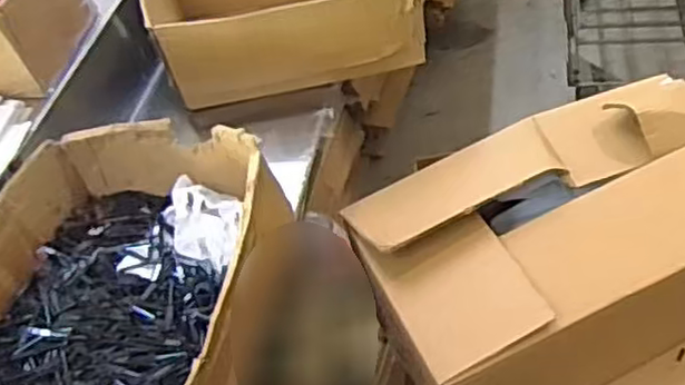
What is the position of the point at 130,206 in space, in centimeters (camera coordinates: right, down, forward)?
(-26.3, 1.8, 98.7)

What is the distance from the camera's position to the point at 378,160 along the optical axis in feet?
6.845

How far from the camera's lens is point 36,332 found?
0.842 metres

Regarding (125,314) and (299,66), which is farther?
(299,66)

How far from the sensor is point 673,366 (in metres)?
1.013

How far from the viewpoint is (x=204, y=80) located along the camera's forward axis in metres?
1.140

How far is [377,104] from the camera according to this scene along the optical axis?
2041 millimetres

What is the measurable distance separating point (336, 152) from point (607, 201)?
3.064 feet

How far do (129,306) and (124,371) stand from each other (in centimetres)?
7.8

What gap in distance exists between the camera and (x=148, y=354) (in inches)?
31.99

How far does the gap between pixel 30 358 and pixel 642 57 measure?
6.426 ft

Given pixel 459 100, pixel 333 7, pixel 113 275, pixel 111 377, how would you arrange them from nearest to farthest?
pixel 111 377, pixel 113 275, pixel 333 7, pixel 459 100

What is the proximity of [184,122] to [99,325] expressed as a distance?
1.475 feet

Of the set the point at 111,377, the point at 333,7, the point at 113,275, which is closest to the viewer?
the point at 111,377

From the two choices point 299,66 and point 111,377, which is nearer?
point 111,377

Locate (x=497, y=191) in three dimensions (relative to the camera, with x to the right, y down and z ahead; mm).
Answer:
(212, -1, 1000)

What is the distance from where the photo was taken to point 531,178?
1.007 metres

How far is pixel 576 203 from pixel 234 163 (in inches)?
18.12

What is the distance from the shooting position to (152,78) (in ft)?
3.937

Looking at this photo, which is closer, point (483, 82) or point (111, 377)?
point (111, 377)

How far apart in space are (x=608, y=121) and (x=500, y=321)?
1.169 feet

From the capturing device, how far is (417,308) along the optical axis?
924mm

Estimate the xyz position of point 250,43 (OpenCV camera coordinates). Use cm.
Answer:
(-13.0, -21.4, 110.7)
